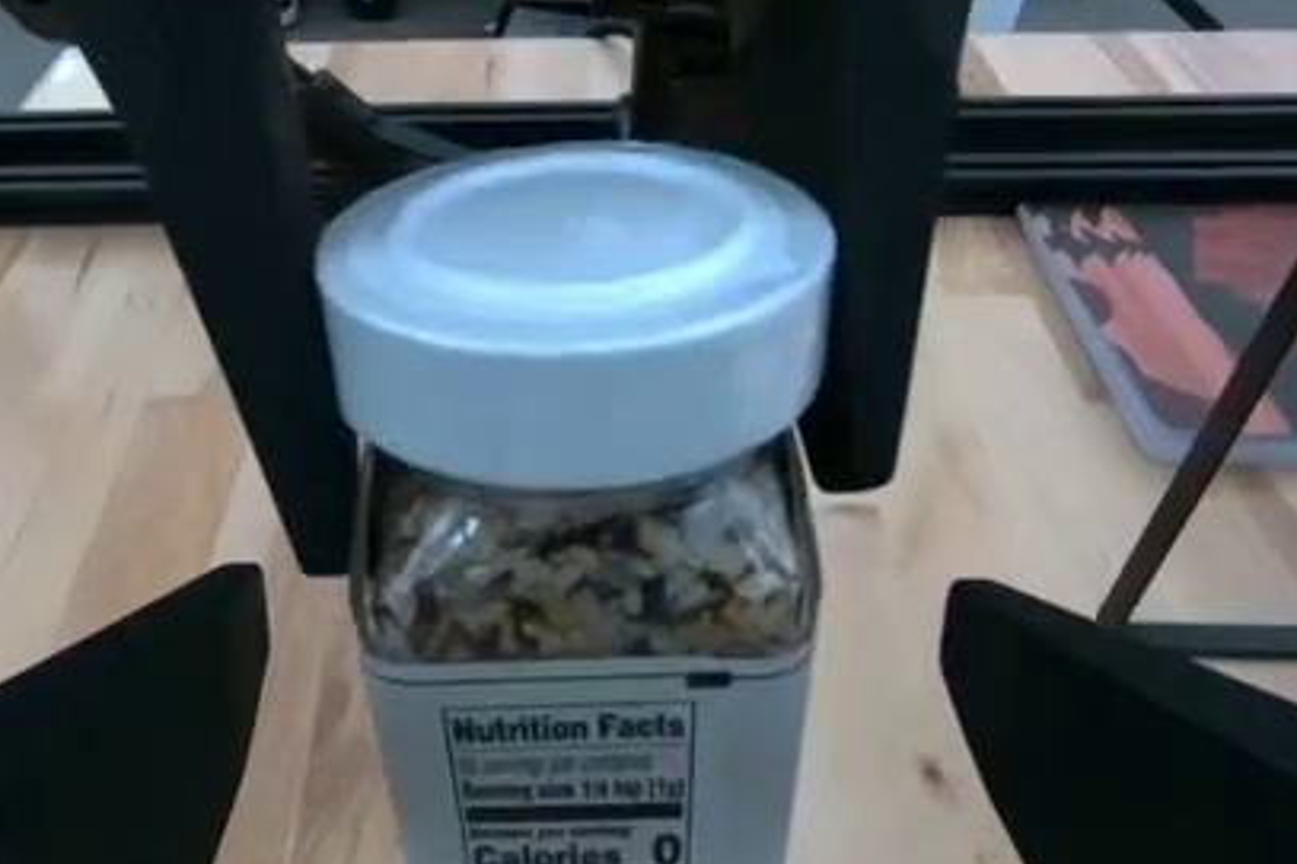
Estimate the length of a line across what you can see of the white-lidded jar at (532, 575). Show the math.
Real span ≈ 4.0 cm
Opposite edges: (355, 575), (817, 575)
Span in pixels = 817 - 355 = 462 px
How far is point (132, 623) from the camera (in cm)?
8.9
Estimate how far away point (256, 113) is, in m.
0.086
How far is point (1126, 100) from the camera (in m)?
0.500
